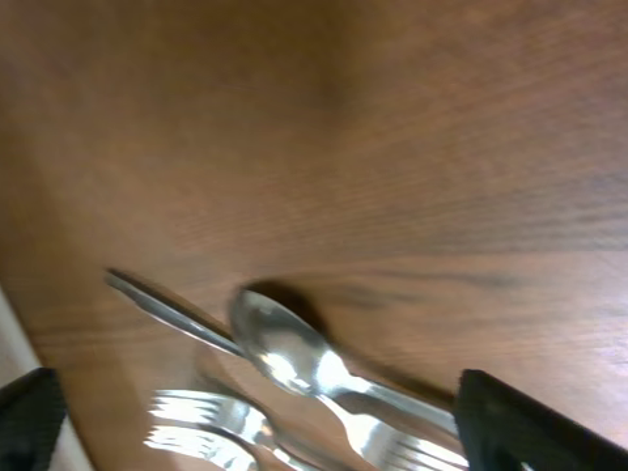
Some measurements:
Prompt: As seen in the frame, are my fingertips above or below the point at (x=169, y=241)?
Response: below

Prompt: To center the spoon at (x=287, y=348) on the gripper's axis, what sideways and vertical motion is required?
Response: 1.5 cm to the right, 6.1 cm down

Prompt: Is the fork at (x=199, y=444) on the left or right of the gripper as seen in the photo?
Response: left

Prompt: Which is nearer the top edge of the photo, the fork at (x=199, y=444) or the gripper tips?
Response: the gripper tips

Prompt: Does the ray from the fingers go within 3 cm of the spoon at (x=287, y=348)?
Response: nope

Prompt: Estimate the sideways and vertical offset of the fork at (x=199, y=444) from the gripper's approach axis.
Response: 3.4 cm to the left, 14.9 cm down

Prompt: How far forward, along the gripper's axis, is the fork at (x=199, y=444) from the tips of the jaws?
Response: 10.6 cm

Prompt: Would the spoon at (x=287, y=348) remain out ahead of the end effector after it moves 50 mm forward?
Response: yep

